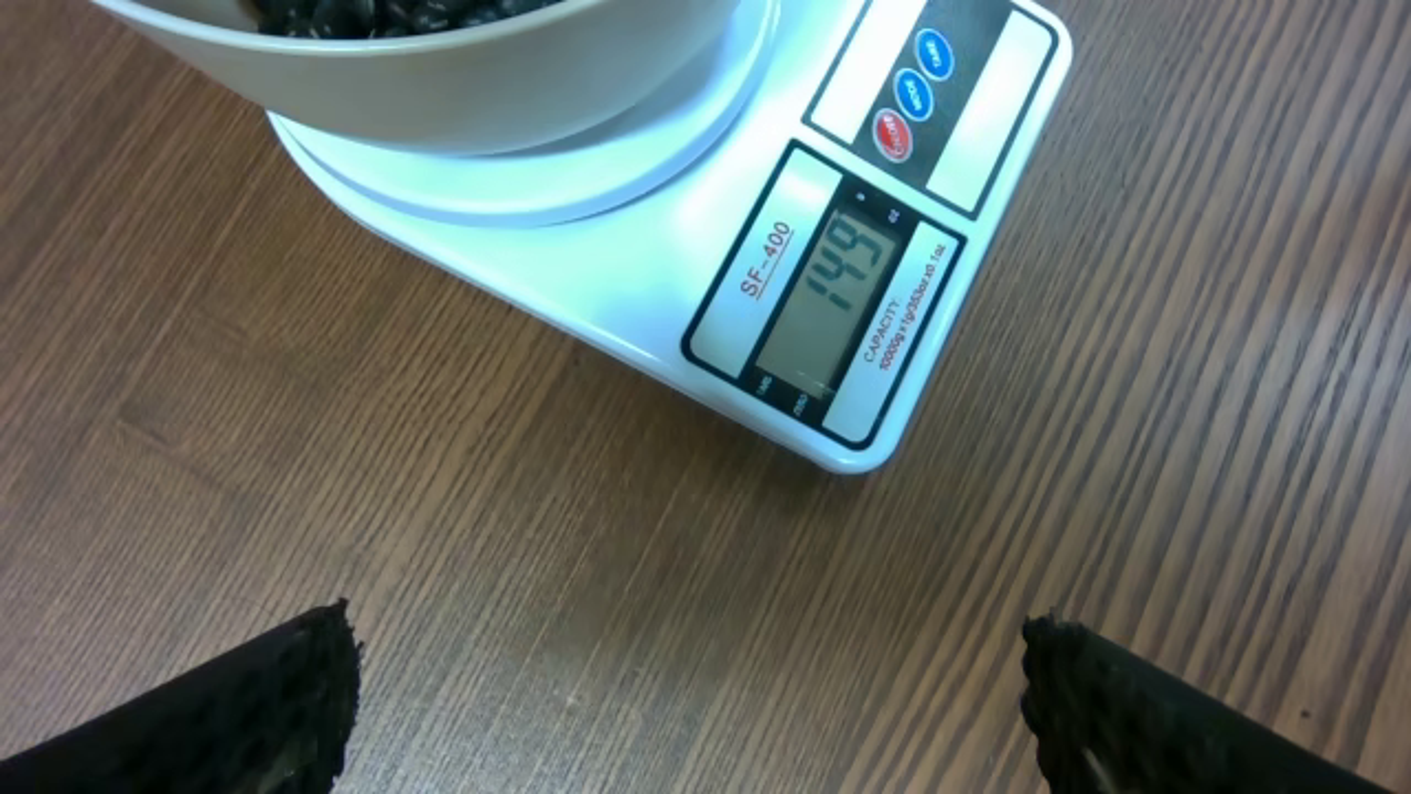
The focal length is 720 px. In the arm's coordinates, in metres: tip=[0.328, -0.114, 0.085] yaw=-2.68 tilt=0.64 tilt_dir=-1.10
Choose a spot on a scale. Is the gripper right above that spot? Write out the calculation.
Scale: at (662, 243)
Going straight down, the gripper lands at: (705, 592)
Error right in the image ~ -0.012 m
Error up in the image ~ 0.089 m
Image right, in the arm's axes = (cos(yaw), sin(yaw)) = (cos(-2.68), sin(-2.68)) = (-0.895, -0.445)
Image up, in the arm's axes = (-sin(yaw), cos(yaw)) = (0.445, -0.895)
Move = error right * image right + error up * image up = -0.012 * (-0.895, -0.445) + 0.089 * (0.445, -0.895) = (0.050, -0.074) m
Target = tip + move = (0.328, -0.114) + (0.050, -0.074) = (0.378, -0.188) m
Distance to move = sqrt(0.050**2 + (-0.074)**2) = 0.089 m
Lined up (within 0.02 m)? 0.089 >= 0.02, so no
